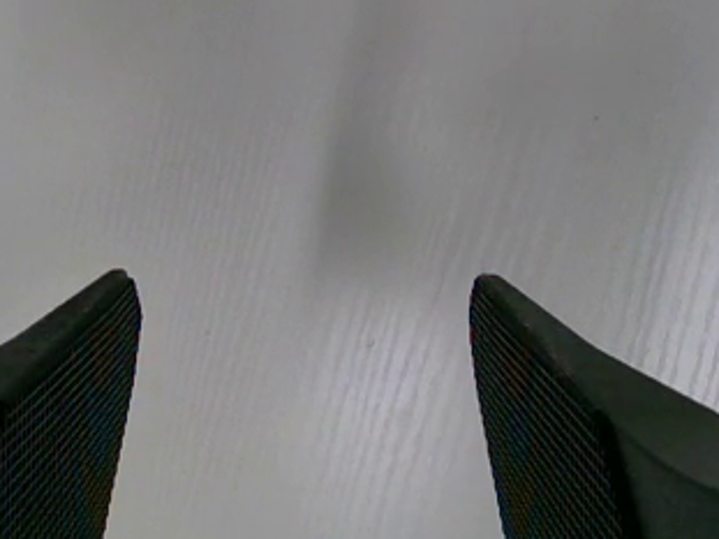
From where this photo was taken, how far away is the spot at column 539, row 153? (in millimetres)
287

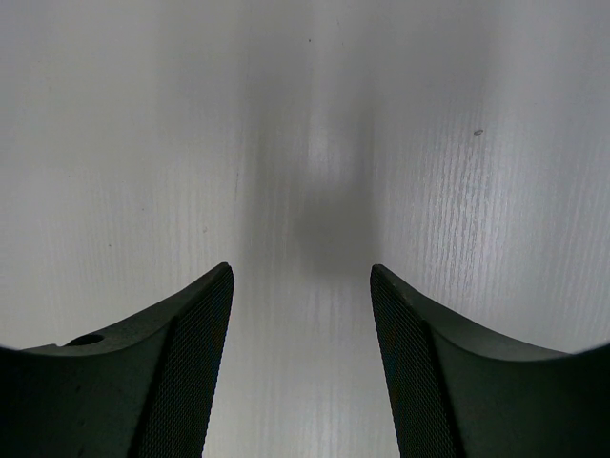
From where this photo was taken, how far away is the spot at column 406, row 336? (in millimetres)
98

